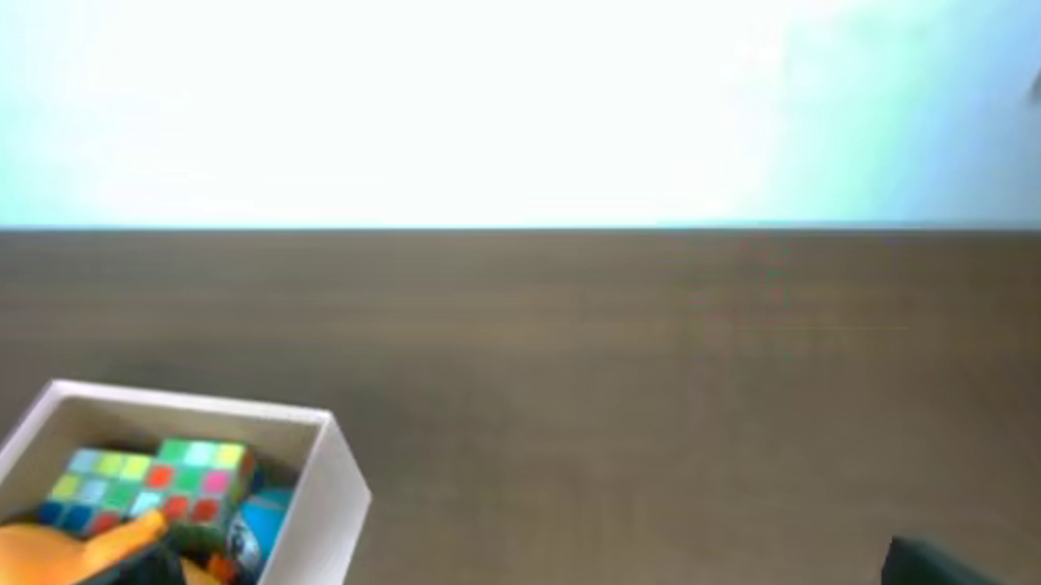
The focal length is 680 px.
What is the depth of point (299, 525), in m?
0.365
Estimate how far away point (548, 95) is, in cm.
54.7
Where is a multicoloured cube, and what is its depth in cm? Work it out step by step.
Pixel: (189, 481)
Edge pixels: (58, 481), (242, 497)
Span in pixels = √((242 - 58)² + (497 - 481)²) = 185 px
Real span ≈ 11.9 cm
Depth = focal length · real span / span in pixels = 680 · 11.9 / 185 = 43.7 cm
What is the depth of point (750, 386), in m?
0.512
